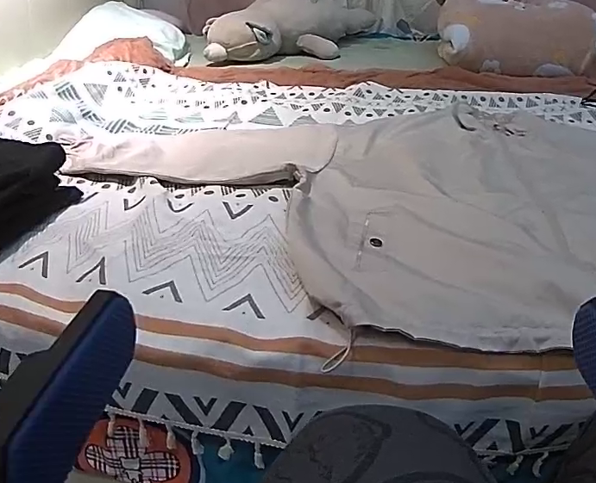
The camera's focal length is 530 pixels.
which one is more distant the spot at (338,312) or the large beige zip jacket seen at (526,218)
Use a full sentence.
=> Of the spot at (338,312) and the large beige zip jacket seen at (526,218), the one with the larger depth is the large beige zip jacket seen at (526,218).
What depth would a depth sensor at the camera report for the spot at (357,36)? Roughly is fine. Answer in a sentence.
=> The distance between the camera and the spot at (357,36) comes out to 179 cm.
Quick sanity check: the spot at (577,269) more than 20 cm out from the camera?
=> yes
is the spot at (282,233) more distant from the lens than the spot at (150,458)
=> yes
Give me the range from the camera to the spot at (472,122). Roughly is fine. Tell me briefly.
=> The scene depth at the spot at (472,122) is 95 cm.
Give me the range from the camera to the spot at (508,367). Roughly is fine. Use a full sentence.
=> The distance from the camera to the spot at (508,367) is 42 cm.
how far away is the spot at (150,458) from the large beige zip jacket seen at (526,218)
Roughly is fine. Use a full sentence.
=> Measured point to point, the large beige zip jacket seen at (526,218) and the spot at (150,458) are 53 cm apart.
